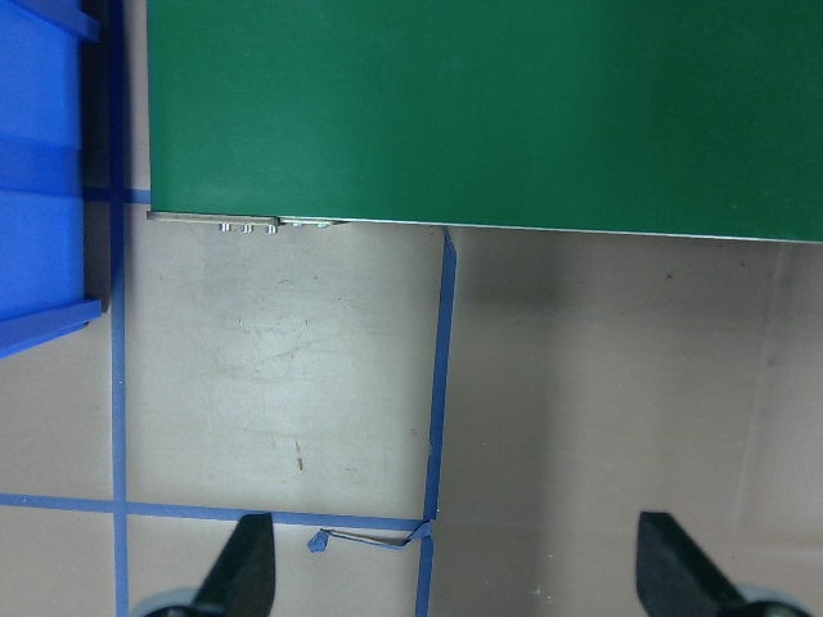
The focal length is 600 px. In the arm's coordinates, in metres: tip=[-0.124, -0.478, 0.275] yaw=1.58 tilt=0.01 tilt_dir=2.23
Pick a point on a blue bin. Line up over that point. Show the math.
Blue bin: pixel (44, 307)
Going straight down, the gripper lands at: (432, 346)
Error right in the image ≈ -0.250 m
Error up in the image ≈ 0.040 m
Image right, in the arm's axes = (cos(yaw), sin(yaw)) = (cos(1.58), sin(1.58)) = (-0.009, 1.000)
Image up, in the arm's axes = (-sin(yaw), cos(yaw)) = (-1.000, -0.009)
Move = error right × image right + error up × image up = -0.250 × (-0.009, 1.000) + 0.040 × (-1.000, -0.009) = (-0.038, -0.250) m
Target = tip + move = (-0.124, -0.478) + (-0.038, -0.250) = (-0.162, -0.728) m
Length of the move = √((-0.038)² + (-0.250)²) = 0.253 m
Lined up before the move (within 0.02 m)? 0.253 ≥ 0.02, so no
